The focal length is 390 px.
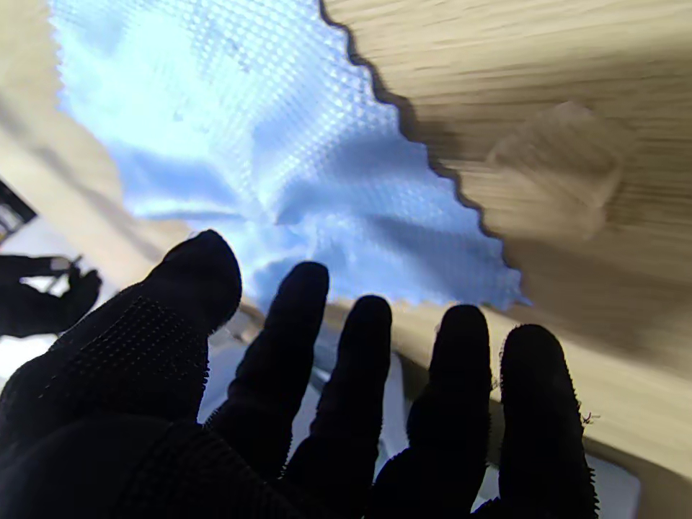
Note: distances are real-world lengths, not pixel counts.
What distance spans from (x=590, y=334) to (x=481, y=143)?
86 mm

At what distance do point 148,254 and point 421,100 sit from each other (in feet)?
1.560

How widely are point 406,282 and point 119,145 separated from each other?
0.722 feet

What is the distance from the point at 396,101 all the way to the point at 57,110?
1.019 ft

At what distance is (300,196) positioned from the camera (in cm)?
17.3

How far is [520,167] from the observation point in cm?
11.7

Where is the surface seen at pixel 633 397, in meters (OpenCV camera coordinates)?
(0.113, 0.055, 0.163)

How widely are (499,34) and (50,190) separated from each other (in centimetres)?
64.3

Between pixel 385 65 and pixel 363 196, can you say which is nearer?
pixel 385 65

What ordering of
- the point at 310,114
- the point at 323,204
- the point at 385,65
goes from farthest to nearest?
the point at 323,204 > the point at 310,114 > the point at 385,65

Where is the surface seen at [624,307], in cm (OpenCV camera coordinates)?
(8.9, 1.5, 13.2)

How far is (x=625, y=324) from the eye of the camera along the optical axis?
0.450 ft

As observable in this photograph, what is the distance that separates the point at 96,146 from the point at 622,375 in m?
0.373

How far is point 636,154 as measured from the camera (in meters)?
0.098

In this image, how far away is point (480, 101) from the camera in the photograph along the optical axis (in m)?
0.109

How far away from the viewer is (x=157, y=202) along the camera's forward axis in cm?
27.3

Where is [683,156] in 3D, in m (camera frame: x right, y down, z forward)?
(0.075, -0.023, 0.093)

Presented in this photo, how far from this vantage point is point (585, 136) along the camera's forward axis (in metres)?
0.101

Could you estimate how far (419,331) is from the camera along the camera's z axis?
8.88 inches

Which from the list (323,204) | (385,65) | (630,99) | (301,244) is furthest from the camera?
(301,244)

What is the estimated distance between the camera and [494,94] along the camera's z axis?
0.347 ft

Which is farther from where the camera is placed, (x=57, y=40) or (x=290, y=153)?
(x=57, y=40)
